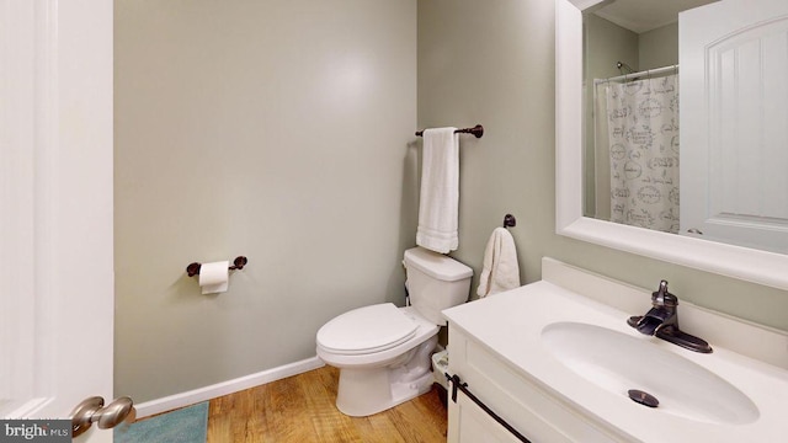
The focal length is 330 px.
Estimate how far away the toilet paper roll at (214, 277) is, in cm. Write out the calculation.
Endpoints: (214, 262), (214, 293)
Physical size ~ 16.0 cm
Size in the image = 293 - 262 = 31 px
Depth = focal length * physical size / size in the image = 330 * 16.0 / 31 = 170.3 cm
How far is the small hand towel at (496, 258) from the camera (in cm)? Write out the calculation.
Endpoints: (501, 227), (487, 296)
Physical size ~ 31.9 cm
Size in the image = sqrt((501 - 487)**2 + (296 - 227)**2) = 70 px
Depth = focal length * physical size / size in the image = 330 * 31.9 / 70 = 150.4 cm
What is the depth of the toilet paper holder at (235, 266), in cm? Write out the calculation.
Endpoints: (185, 270), (247, 261)
Physical size ~ 32.5 cm
Size in the image = sqrt((247 - 185)**2 + (270 - 261)**2) = 63 px
Depth = focal length * physical size / size in the image = 330 * 32.5 / 63 = 170.2 cm
